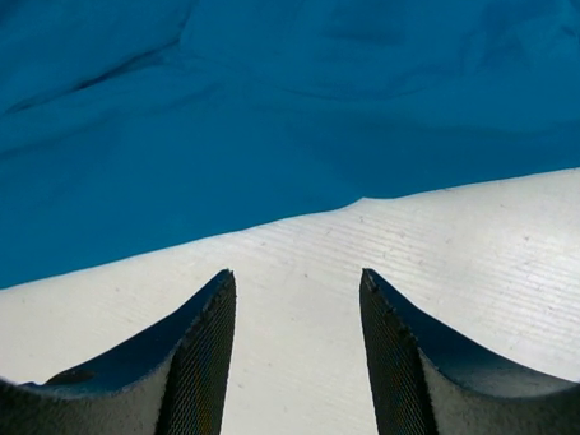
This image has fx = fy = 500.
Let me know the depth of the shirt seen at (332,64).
The depth is 26.3 cm.
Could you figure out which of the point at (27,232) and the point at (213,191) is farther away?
That would be the point at (27,232).
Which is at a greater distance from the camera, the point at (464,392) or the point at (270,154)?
The point at (270,154), I'd say.
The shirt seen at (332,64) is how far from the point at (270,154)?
roughly 6.0 cm
